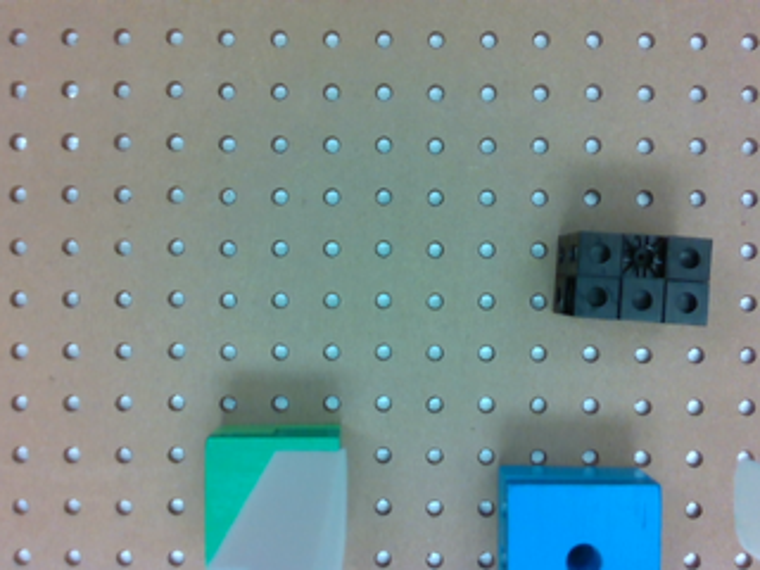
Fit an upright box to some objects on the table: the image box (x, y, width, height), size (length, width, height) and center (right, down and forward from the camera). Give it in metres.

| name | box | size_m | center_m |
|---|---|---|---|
| black cube block | [558, 233, 64, 45] | [0.022, 0.020, 0.038] | [0.095, -0.013, 0.338] |

